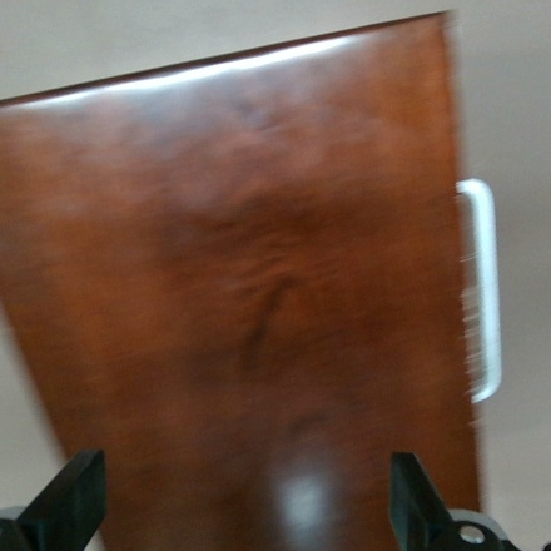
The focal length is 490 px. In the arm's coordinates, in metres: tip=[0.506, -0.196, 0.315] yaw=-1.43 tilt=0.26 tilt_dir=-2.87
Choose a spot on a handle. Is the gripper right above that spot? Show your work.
Handle: at (491, 339)
Where the gripper would land: (253, 325)
Error right in the picture ≈ 0.246 m
Error up in the picture ≈ -0.126 m
Picture right, in the arm's axes = (cos(yaw), sin(yaw)) = (cos(-1.43), sin(-1.43)) = (0.140, -0.990)
Picture up, in the arm's axes = (-sin(yaw), cos(yaw)) = (0.990, 0.140)
Move = error right × picture right + error up × picture up = 0.246 × (0.140, -0.990) + (-0.126) × (0.990, 0.140) = (-0.090, -0.261) m
Goal = tip + move = (0.506, -0.196) + (-0.090, -0.261) = (0.416, -0.457) m
Distance to move = √((-0.090)² + (-0.261)²) = 0.276 m
Lined up (within 0.02 m)? 0.276 ≥ 0.02, so no
